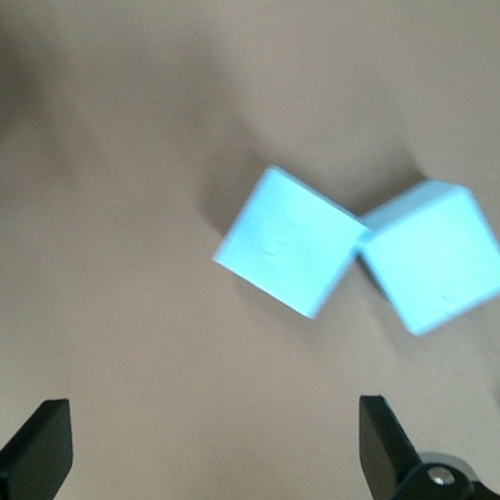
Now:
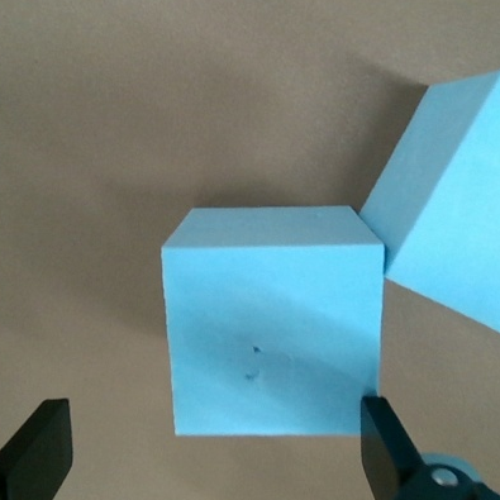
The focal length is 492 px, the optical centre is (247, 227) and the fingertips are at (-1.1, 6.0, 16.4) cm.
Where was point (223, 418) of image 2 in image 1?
[240, 266]
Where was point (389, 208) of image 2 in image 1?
[375, 218]
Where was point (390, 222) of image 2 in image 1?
[373, 223]
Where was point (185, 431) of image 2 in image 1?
[217, 260]
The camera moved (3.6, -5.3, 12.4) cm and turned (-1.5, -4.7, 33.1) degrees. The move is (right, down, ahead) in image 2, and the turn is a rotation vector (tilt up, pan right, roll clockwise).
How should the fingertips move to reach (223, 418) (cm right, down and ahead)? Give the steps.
In image 1: (240, 266)
Lens distortion: small
With the camera's turn undone = (240, 266) rotated by (1.5, 4.7, -33.1) degrees = (297, 240)
Parallax in y = 240 - 418 = -178 px
Pixels from centre = 240 - 227 = 13 px
Depth = (focal length * move down - pixels from centre * move ahead) / parallax = (492 * (-5.3) - 13 * 12.4) / (-178) = (-2607.6 - 161.2) / (-178) = -2768.8 / (-178) = 15.6 cm
Right of the camera = (x - centre x) * depth / focal length = (223 - 247) * 15.6 / 492 = -0.8 cm
Down from the camera = (y - centre y) * depth / focal length = (418 - 227) * 15.6 / 492 = 6.1 cm
From the fingertips = (right, down, depth) - fingertips = (-0.8, 6.1, 15.6) - (-1.1, 6.0, 16.4) = (0.3, 0.1, -0.8) cm
If I closed now, would that point be between the fingertips? yes
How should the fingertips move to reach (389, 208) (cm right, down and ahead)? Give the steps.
In image 1: (375, 218)
Lens distortion: small
With the camera's turn undone = (375, 218) rotated by (1.5, 4.7, -33.1) degrees = (387, 124)
Parallax in y = 124 - 208 = -84 px
Pixels from centre = 124 - 227 = -103 px
Depth = (focal length * move down - pixels from centre * move ahead) / parallax = (492 * (-5.3) - (-103) * 12.4) / (-84) = (-2607.6 - (-1277.2)) / (-84) = -1330.4 / (-84) = 15.8 cm
Right of the camera = (x - centre x) * depth / focal length = (389 - 247) * 15.8 / 492 = 4.6 cm
Down from the camera = (y - centre y) * depth / focal length = (208 - 227) * 15.8 / 492 = -0.6 cm
From the fingertips = (right, down, depth) - fingertips = (4.6, -0.6, 15.8) - (-1.1, 6.0, 16.4) = (5.7, -6.6, -0.6) cm
If I closed now, would that point be between the fingertips? no
